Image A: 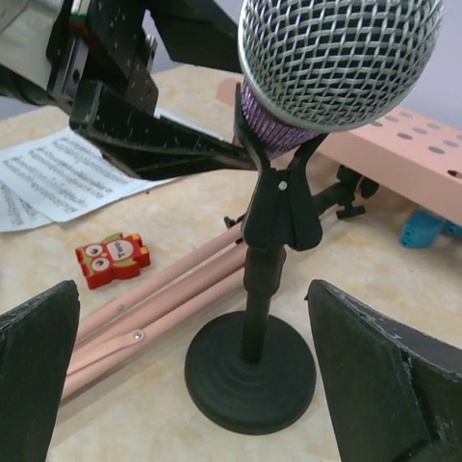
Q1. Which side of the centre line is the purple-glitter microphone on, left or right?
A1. right

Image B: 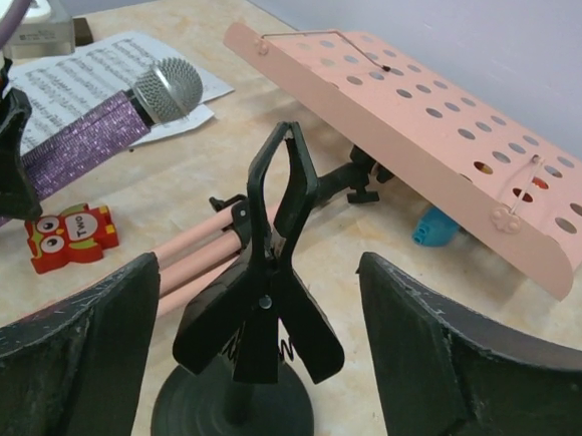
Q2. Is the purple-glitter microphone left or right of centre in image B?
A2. left

